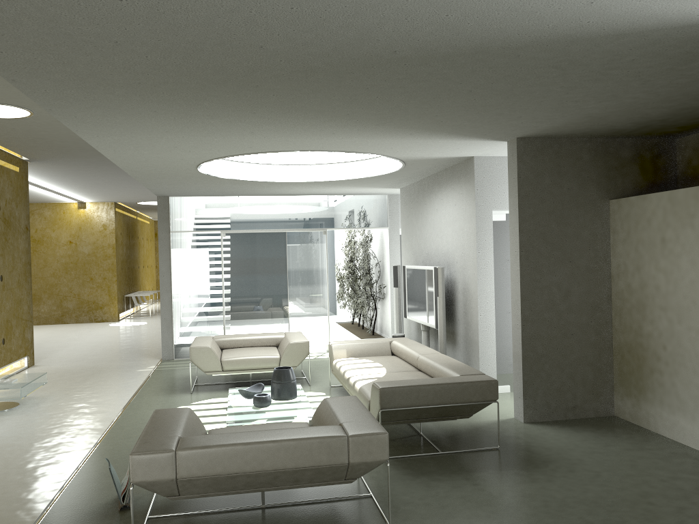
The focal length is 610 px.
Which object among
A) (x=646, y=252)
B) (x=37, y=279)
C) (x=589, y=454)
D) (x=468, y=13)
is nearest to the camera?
(x=468, y=13)

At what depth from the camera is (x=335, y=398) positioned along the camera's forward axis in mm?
4472

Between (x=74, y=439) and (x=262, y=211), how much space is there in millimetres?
5380

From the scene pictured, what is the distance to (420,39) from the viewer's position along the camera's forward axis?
3024 mm

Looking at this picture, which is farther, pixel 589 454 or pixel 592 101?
pixel 589 454

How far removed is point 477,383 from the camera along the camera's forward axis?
4957 millimetres

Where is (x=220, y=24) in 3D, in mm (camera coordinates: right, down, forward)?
(-590, -1084, 2759)

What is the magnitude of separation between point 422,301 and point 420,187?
1.72 meters

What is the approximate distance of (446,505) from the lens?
3.91m

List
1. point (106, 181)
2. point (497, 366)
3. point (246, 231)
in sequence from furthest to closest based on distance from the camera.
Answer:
point (106, 181) > point (246, 231) > point (497, 366)

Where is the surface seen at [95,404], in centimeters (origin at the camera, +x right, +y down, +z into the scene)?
(-292, 164, 698)

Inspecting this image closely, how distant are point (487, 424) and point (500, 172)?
278 cm

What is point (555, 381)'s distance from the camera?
19.0 ft

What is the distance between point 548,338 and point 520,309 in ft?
1.31

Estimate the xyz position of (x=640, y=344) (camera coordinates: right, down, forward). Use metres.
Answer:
(2.64, 0.74, 5.48)

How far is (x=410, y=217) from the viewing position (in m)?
9.28

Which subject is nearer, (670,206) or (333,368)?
(670,206)

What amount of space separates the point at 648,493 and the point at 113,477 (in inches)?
139

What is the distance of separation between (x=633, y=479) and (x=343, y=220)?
696 centimetres

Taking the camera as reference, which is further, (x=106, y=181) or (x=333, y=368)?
(x=106, y=181)

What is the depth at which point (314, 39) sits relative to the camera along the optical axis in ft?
9.81

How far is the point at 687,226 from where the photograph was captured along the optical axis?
192 inches

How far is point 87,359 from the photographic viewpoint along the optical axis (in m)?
10.2
